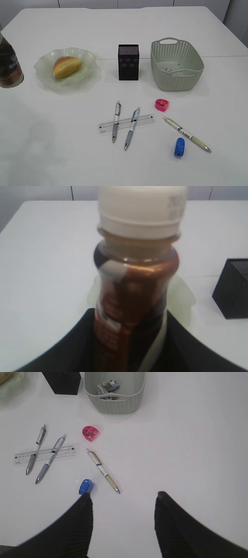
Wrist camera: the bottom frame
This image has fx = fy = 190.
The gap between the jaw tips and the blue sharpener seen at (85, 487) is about 329 millimetres.
